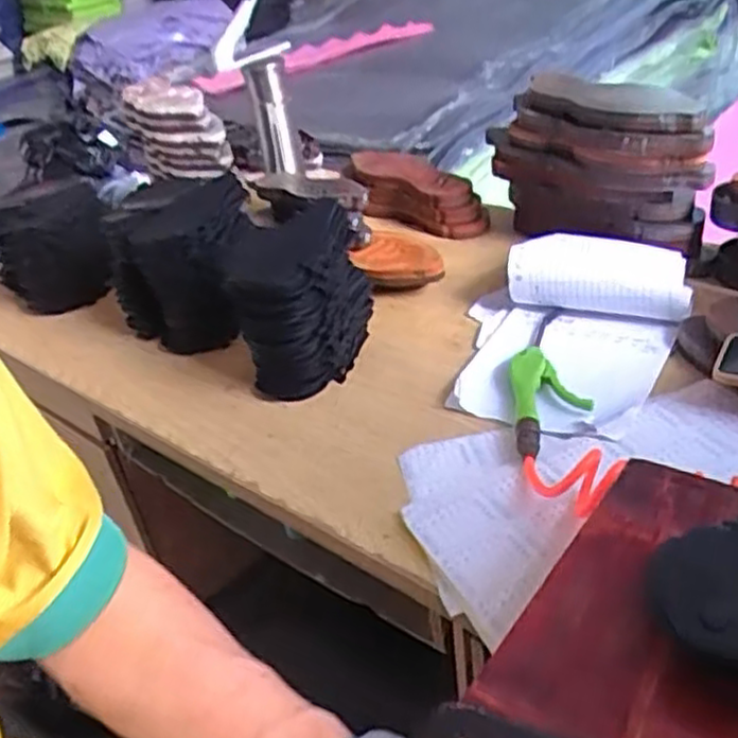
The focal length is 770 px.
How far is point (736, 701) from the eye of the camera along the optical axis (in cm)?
42.4

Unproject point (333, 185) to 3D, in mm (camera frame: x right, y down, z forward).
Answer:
(-50, -258, 1078)

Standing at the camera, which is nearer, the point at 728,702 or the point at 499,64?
the point at 728,702

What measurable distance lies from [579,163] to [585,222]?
98 millimetres

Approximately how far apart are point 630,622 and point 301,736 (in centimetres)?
23.7

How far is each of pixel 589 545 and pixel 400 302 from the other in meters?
0.538

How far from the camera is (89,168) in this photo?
2.398 meters

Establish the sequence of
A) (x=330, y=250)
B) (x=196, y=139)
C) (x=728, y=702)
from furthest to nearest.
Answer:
(x=196, y=139)
(x=330, y=250)
(x=728, y=702)

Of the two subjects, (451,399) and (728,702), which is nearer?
(728,702)

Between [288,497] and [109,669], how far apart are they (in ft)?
1.245

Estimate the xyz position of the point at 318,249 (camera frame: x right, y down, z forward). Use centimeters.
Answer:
(-5.3, -12.4, 80.4)

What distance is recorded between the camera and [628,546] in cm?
52.4

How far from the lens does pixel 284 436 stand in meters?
0.820

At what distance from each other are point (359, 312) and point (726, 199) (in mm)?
458

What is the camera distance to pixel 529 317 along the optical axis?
0.926 m

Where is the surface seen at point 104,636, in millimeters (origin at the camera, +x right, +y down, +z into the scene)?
(-121, 122, 352)

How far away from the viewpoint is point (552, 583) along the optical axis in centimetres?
50.6

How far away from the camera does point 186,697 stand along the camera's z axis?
1.121ft

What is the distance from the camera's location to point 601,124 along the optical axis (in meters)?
0.910

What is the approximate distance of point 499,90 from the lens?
239.7cm

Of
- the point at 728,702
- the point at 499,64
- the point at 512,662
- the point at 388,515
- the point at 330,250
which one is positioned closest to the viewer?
the point at 728,702

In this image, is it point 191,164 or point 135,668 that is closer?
point 135,668

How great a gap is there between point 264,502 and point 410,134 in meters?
1.726
